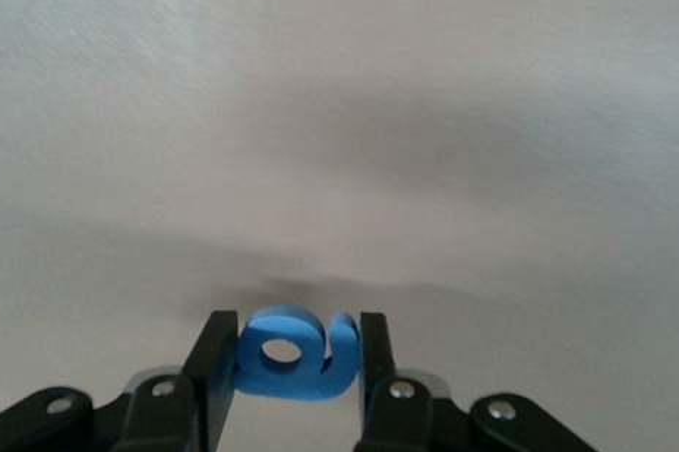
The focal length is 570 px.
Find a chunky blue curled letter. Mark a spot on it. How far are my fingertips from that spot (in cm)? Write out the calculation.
Where the fingertips would meet: at (296, 361), depth ≈ 16.4 cm
Chunky blue curled letter: at (316, 378), depth ≈ 15.4 cm
Forward = object depth - fingertip depth = 15.4 - 16.4 = -1.0 cm
Right of the fingertips ≈ 0.6 cm
Down from the fingertips ≈ 0.1 cm
Straight-line distance = sqrt(forward^2 + right^2 + down^2) = sqrt((-1.0)^2 + 0.6^2 + 0.1^2) = 1.2 cm
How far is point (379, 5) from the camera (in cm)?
17.9
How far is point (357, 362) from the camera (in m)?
0.153
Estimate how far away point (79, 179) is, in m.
0.184
